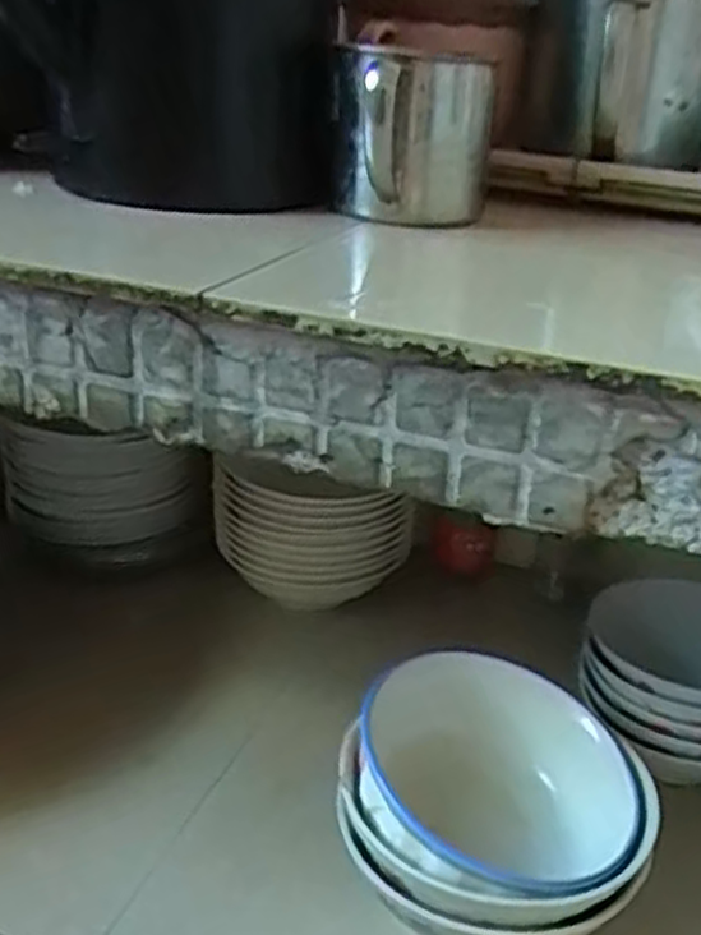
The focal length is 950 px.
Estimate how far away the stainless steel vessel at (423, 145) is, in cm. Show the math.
Edges: (414, 50), (414, 226)
Physical size: about 9.1 cm
Apparent size = 226 - 50 = 176 px
Depth = focal length * physical size / apparent size = 950 * 9.1 / 176 = 49.1 cm
